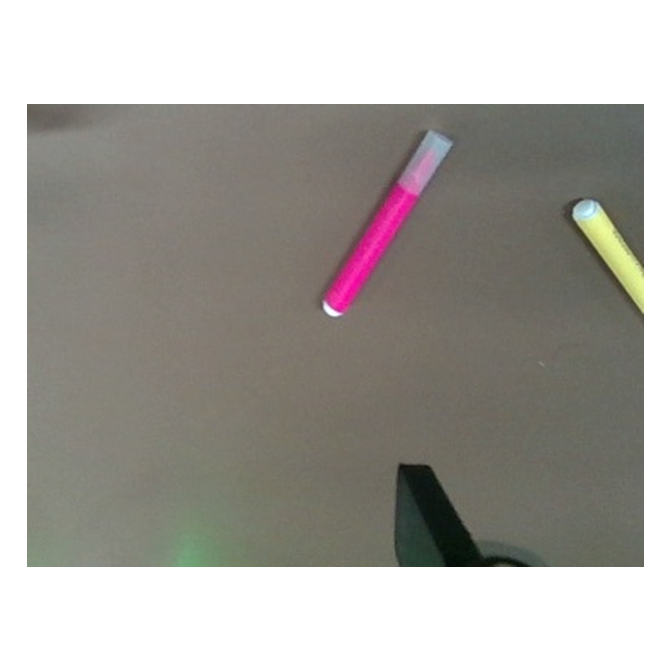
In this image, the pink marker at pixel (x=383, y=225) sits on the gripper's right.
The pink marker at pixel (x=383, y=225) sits 39.6 cm from the camera.
